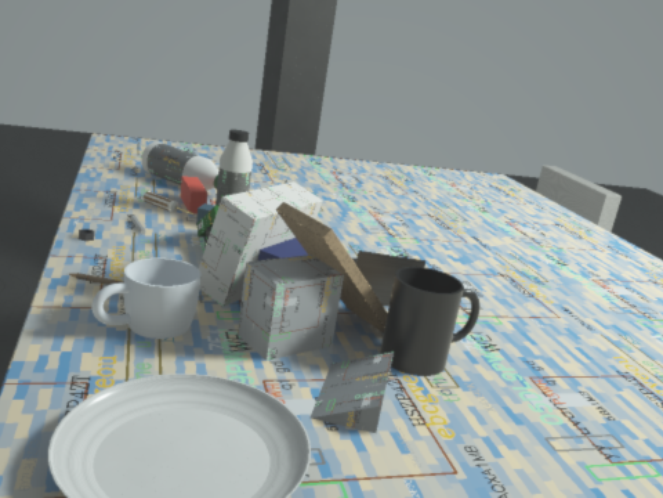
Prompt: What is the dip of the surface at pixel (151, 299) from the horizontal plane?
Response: Roughly 88°

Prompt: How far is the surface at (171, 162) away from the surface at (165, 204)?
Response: Roughly 15 cm

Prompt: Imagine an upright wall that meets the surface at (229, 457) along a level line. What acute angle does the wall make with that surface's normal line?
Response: Roughly 0°

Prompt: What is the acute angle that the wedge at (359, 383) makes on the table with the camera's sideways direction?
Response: Roughly 79°

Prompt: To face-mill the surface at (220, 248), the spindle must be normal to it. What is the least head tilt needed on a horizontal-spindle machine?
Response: Roughly 0°

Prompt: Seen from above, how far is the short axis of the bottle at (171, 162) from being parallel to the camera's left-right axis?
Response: Roughly 57°

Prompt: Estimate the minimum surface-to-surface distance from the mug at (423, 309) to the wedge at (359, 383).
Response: Roughly 2 cm

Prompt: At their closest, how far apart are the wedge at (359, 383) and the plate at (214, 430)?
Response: Roughly 3 cm

